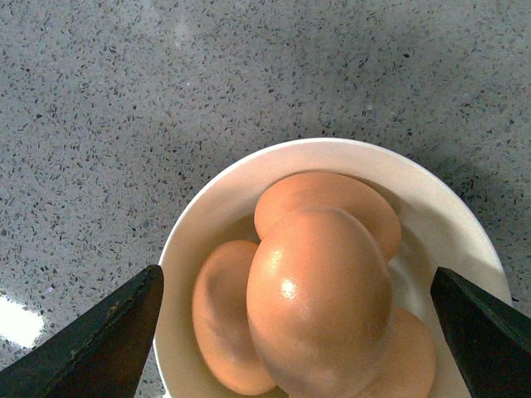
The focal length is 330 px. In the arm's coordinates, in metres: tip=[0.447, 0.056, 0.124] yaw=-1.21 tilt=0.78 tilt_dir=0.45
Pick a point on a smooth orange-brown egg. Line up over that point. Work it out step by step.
Smooth orange-brown egg: at (319, 303)
Spot straight below the gripper: (291, 276)
Offset right in the image ≈ 0.007 m
Offset up in the image ≈ -0.007 m
Image right, in the arm's axes = (cos(yaw), sin(yaw)) = (cos(-1.21), sin(-1.21)) = (0.353, -0.936)
Image up, in the arm's axes = (-sin(yaw), cos(yaw)) = (0.936, 0.353)
Move = offset right × image right + offset up × image up = 0.007 × (0.353, -0.936) + (-0.007) × (0.936, 0.353) = (-0.004, -0.009) m
New position = tip + move = (0.447, 0.056) + (-0.004, -0.009) = (0.443, 0.047) m
Distance to move = √((-0.004)² + (-0.009)²) = 0.010 m
Lined up already (within 0.02 m)? 0.010 < 0.02, so yes
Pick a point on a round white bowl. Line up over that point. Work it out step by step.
Round white bowl: at (208, 200)
Spot straight below the gripper: (291, 276)
Offset right in the image ≈ -0.030 m
Offset up in the image ≈ 0.027 m
Image right, in the arm's axes = (cos(yaw), sin(yaw)) = (cos(-1.21), sin(-1.21)) = (0.353, -0.936)
Image up, in the arm's axes = (-sin(yaw), cos(yaw)) = (0.936, 0.353)
Move = offset right × image right + offset up × image up = -0.030 × (0.353, -0.936) + 0.027 × (0.936, 0.353) = (0.015, 0.038) m
New position = tip + move = (0.447, 0.056) + (0.015, 0.038) = (0.462, 0.094) m
Distance to move = √(0.015² + 0.038²) = 0.041 m
Lined up already (within 0.02 m)? 0.041 ≥ 0.02, so no
